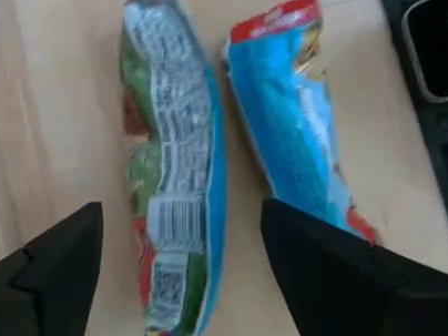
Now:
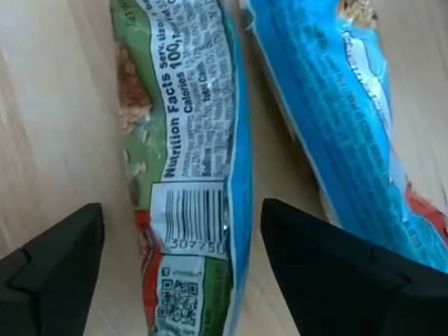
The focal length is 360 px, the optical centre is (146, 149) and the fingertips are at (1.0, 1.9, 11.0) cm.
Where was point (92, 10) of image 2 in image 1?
[103, 53]
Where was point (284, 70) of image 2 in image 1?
[252, 110]
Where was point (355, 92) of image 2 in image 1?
[304, 131]
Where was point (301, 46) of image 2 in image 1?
[264, 92]
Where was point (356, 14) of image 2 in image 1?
[308, 70]
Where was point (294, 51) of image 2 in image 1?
[259, 96]
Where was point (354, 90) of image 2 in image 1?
[303, 129]
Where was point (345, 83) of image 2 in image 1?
[296, 123]
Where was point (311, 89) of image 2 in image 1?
[271, 126]
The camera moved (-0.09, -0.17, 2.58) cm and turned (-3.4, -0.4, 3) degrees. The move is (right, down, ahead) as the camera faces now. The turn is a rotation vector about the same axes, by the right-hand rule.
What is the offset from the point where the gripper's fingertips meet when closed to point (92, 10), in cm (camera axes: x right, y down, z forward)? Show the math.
Match in image 1: (103, 53)
Lens distortion: small
With the camera's turn undone = (103, 53) rotated by (3.4, 0.4, -3) degrees = (99, 32)
Disparity in y = 32 - 10 = 22 px
Pixels from centre = 32 - 149 = -117 px
Depth = (focal length * move down - pixels from centre * move ahead) / disparity = (360 * (-0.17) - (-117) * 2.58) / 22 = (-61.2 - (-301.86)) / 22 = 240.66 / 22 = 10.9 cm
Right of the camera = (x - centre x) * depth / focal length = (92 - 146) * 10.9 / 360 = -1.6 cm
Down from the camera = (y - centre y) * depth / focal length = (10 - 149) * 10.9 / 360 = -4.2 cm
From the fingertips = (right, down, depth) - fingertips = (-1.6, -4.2, 10.9) - (1.0, 1.9, 11.0) = (-2.6, -6.1, -0.1) cm
Between the fingers? no
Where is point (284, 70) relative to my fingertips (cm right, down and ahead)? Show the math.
Match in image 1: (252, 110)
Lens distortion: small
With the camera's turn undone = (252, 110) rotated by (3.4, 0.4, -3) degrees = (253, 82)
Disparity in x = 253 - 284 = -31 px
Pixels from centre = 253 - 146 = 107 px
Depth = (focal length * move right - pixels from centre * move ahead) / disparity = (360 * (-0.09) - 107 * 2.58) / (-31) = (-32.4 - 276.06) / (-31) = -308.46 / (-31) = 10.0 cm
Right of the camera = (x - centre x) * depth / focal length = (284 - 146) * 10.0 / 360 = 3.8 cm
Down from the camera = (y - centre y) * depth / focal length = (70 - 149) * 10.0 / 360 = -2.2 cm
From the fingertips = (right, down, depth) - fingertips = (3.8, -2.2, 10.0) - (1.0, 1.9, 11.0) = (2.8, -4.1, -1.0) cm
Between the fingers? no
